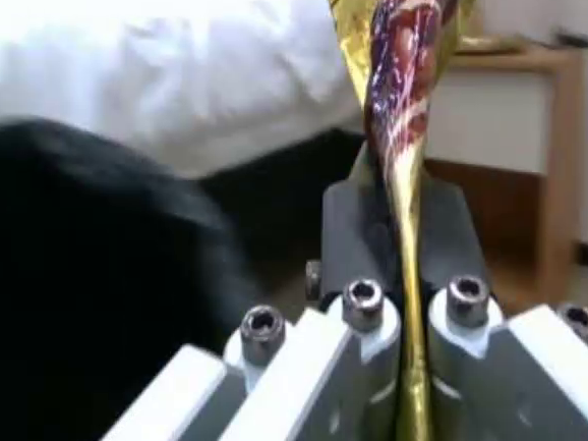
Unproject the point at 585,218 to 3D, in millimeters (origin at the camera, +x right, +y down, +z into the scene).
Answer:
(746, -3, 1197)

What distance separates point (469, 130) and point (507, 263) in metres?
0.273

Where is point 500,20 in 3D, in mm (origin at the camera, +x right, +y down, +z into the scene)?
(546, -396, 1233)

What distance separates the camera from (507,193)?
116.5 centimetres

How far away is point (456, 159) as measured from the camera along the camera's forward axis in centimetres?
98.5

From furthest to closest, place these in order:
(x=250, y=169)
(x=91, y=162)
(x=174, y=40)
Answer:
(x=250, y=169), (x=174, y=40), (x=91, y=162)

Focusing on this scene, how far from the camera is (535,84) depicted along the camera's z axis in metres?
0.853

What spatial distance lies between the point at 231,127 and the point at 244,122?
0.092 feet

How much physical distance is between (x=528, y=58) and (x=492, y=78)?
0.071 meters

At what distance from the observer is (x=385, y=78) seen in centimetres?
12.1

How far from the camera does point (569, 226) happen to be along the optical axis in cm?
107.8

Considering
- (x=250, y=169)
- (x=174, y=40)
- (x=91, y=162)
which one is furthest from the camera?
(x=250, y=169)

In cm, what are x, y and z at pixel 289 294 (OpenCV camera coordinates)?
(-0.8, 12.5, 113.6)

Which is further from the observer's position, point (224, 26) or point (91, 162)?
point (224, 26)

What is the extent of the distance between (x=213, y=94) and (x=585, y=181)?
0.955 meters

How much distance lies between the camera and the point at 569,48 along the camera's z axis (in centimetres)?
100.3

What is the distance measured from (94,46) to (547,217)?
802mm

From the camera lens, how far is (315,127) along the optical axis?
3.210 ft

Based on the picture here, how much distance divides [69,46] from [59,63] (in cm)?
2.4

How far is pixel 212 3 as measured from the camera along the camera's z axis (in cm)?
82.4

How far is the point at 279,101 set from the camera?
0.890 metres

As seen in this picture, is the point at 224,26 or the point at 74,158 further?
the point at 224,26
